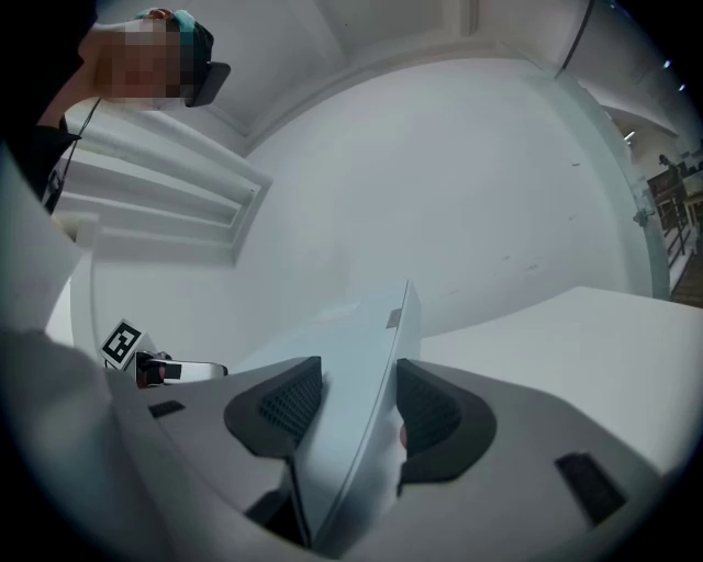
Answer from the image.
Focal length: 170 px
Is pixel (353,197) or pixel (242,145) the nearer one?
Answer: Pixel (353,197).
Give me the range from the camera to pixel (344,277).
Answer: 31.5 inches.
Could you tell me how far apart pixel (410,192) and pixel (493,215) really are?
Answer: 15.1 inches.
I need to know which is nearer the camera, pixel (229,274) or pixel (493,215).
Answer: Pixel (493,215).
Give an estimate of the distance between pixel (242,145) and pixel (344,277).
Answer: 69.1 inches.
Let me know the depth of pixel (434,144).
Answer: 24.4 inches.
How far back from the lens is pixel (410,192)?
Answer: 26.7 inches.
